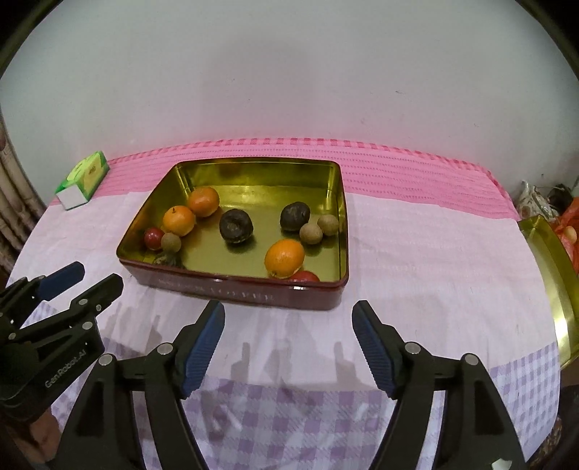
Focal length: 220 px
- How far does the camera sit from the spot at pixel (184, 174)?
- approx. 0.301 metres
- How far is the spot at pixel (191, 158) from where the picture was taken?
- approx. 0.384 metres
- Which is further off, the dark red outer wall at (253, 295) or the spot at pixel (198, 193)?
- the spot at pixel (198, 193)
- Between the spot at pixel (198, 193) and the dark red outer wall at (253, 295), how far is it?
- approx. 0.156 metres
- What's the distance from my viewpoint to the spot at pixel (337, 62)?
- approx. 0.275 metres
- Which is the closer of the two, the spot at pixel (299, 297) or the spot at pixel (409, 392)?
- the spot at pixel (409, 392)
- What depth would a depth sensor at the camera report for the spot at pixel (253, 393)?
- approx. 0.156 metres
